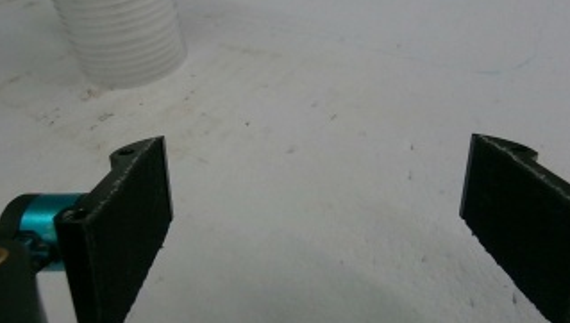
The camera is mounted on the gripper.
Prompt: What's the distance to the white ribbed cup seen at (117, 2) from the camera position?
Response: Roughly 20.2 cm.

Prompt: How far does the spot at pixel (549, 293) lie from the point of view of this shot?
Response: Roughly 7.5 cm.

Prompt: Determine whether the spot at pixel (352, 229) is located at a distance greater than 30 cm from the camera. (Y/N)
Response: N.

Prompt: Can you tell if the spot at pixel (229, 132) is more than 8 cm away from the camera? (Y/N)
Response: Y.

